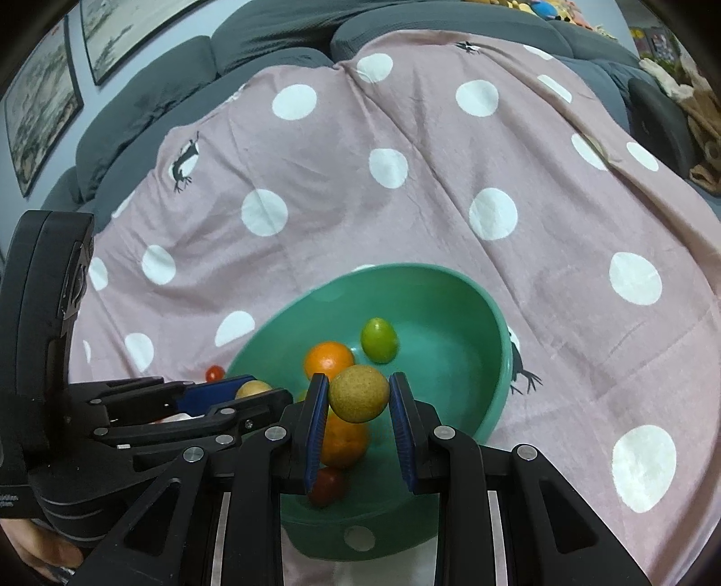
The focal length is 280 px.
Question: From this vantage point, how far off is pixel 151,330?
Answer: Around 0.378 m.

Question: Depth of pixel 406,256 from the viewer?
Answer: Around 0.367 m.

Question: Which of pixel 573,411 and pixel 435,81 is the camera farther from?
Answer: Pixel 435,81.

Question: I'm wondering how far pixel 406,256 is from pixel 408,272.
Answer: Around 0.153 m.

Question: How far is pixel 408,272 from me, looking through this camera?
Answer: Around 0.222 m.

